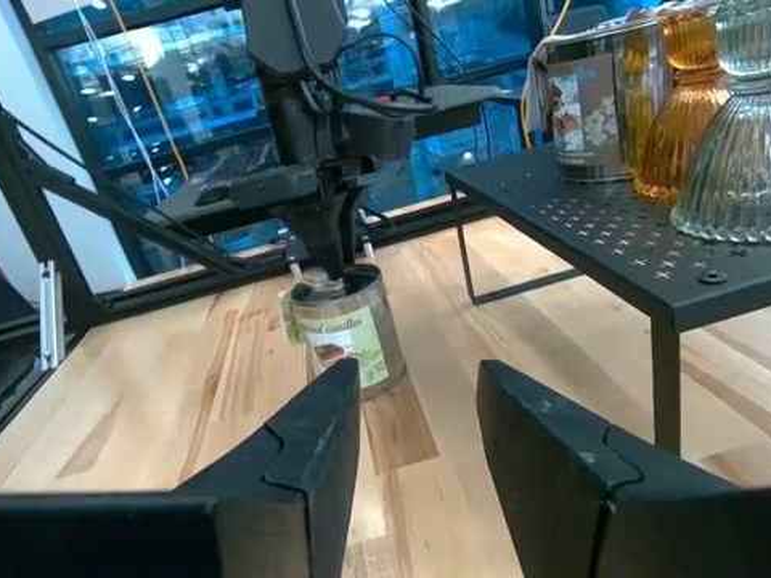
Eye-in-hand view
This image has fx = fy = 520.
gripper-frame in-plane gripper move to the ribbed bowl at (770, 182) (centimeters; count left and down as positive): [-14.4, -2.4]
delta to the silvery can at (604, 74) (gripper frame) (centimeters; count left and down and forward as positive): [-12.1, -6.8, 23.3]
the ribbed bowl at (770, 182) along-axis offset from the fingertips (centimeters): 11.1
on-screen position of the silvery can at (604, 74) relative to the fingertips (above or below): above
